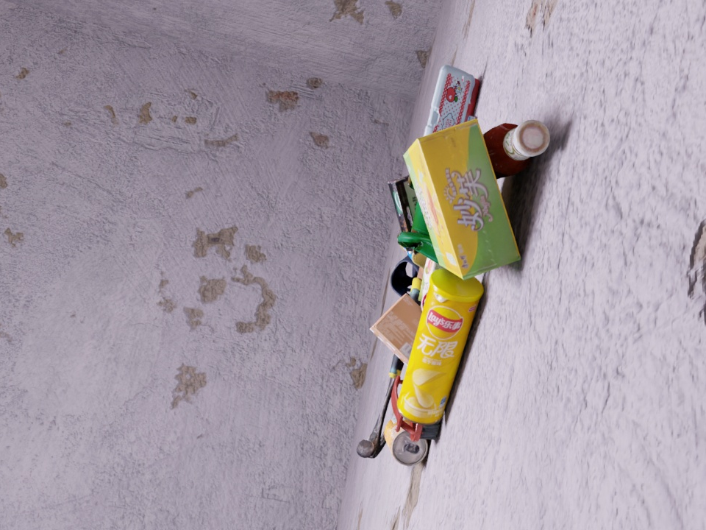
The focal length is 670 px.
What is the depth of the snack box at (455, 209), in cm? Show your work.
Edges: (438, 131), (483, 272)
Real size across the view ≈ 17.4 cm
Apparent size = √((483 - 438)² + (272 - 131)²) = 148 px
Depth = focal length · real size / apparent size = 670 · 17.4 / 148 = 78.8 cm
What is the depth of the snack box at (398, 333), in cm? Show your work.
Edges: (419, 306), (383, 343)
Real size across the view ≈ 8.5 cm
Apparent size = √((419 - 383)² + (343 - 306)²) = 52 px
Depth = focal length · real size / apparent size = 670 · 8.5 / 52 = 109.5 cm
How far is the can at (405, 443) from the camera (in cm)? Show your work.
Edges: (383, 431), (425, 457)
Real size across the view ≈ 7.9 cm
Apparent size = √((425 - 383)² + (457 - 431)²) = 49 px
Depth = focal length · real size / apparent size = 670 · 7.9 / 49 = 108.0 cm
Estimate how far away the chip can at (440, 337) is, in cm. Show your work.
Edges: (458, 277), (416, 423)
Real size across the view ≈ 20.4 cm
Apparent size = √((458 - 416)² + (423 - 277)²) = 152 px
Depth = focal length · real size / apparent size = 670 · 20.4 / 152 = 89.9 cm
